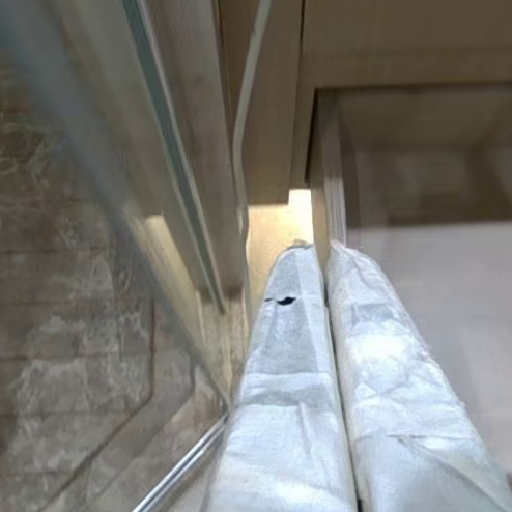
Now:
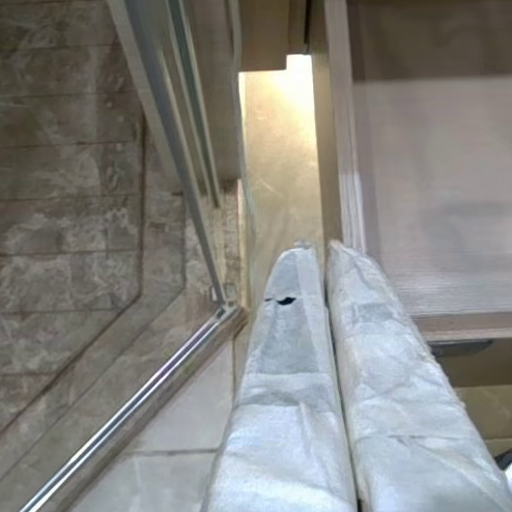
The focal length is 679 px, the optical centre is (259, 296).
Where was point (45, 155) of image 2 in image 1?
[61, 260]
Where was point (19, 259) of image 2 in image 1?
[38, 362]
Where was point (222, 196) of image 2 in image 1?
[227, 302]
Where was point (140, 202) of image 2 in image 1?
[150, 306]
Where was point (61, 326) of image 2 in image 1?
[79, 427]
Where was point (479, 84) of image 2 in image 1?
[465, 231]
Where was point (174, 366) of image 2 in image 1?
[184, 466]
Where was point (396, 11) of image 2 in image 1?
[390, 160]
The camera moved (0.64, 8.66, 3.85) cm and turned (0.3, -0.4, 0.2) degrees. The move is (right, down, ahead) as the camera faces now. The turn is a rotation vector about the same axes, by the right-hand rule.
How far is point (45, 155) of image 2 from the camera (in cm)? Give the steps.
In image 1: (61, 260)
Lens distortion: small
With the camera's turn undone = (61, 260) rotated by (-0.3, 0.4, -0.2) degrees = (66, 264)
Shift in y = 264 − 155 = 109 px
Pixels from centre = 264 − 296 = -32 px
Depth = (focal length × move down − pixels from centre × move ahead) / shift = (679 × 8.66 − (-32) × 3.85) / 109 = (5880.14 − (-123.2)) / 109 = 6003.34 / 109 = 55.1 cm
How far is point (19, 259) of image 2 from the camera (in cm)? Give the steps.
In image 1: (38, 362)
Lens distortion: small
With the camera's turn undone = (38, 362) rotated by (-0.3, 0.4, -0.2) degrees = (43, 366)
Shift in y = 366 − 259 = 107 px
Pixels from centre = 366 − 296 = 70 px
Depth = (focal length × move down − pixels from centre × move ahead) / shift = (679 × 8.66 − 70 × 3.85) / 107 = (5880.14 − 269.5) / 107 = 5610.64 / 107 = 52.4 cm
